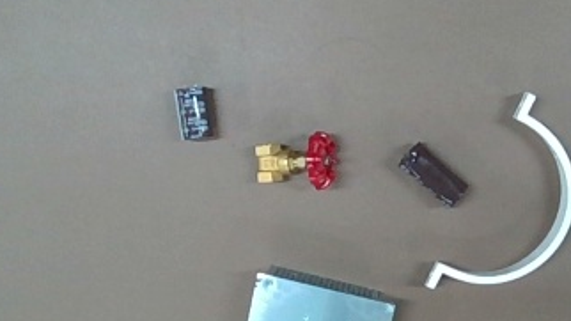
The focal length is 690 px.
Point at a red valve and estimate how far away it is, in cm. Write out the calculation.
Position in the image: (321, 160)
Opposite edges: (321, 132), (321, 188)
Apparent span = 188 - 132 = 56 px
Actual span: about 5.1 cm
Depth = focal length * actual span / apparent span = 690 * 5.1 / 56 = 62.8 cm
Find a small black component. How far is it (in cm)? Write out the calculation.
Position in the image: (421, 162)
Opposite edges: (409, 153), (460, 199)
Apparent span = sqrt((460 - 409)^2 + (199 - 153)^2) = 69 px
Actual span: about 6.3 cm
Depth = focal length * actual span / apparent span = 690 * 6.3 / 69 = 63.0 cm
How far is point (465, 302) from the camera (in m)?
0.663
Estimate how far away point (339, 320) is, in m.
0.637
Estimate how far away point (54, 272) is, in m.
0.682
